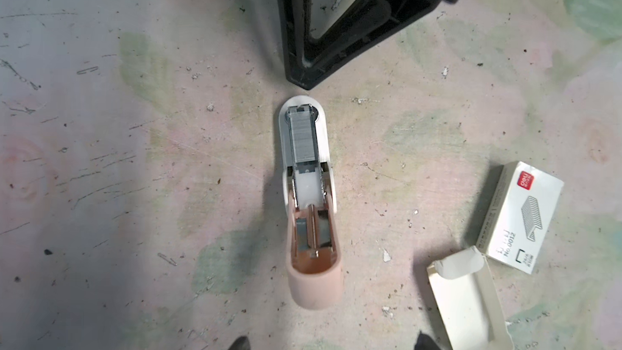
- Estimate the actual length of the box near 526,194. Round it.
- 2 in
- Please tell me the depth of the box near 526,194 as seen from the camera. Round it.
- 6 in
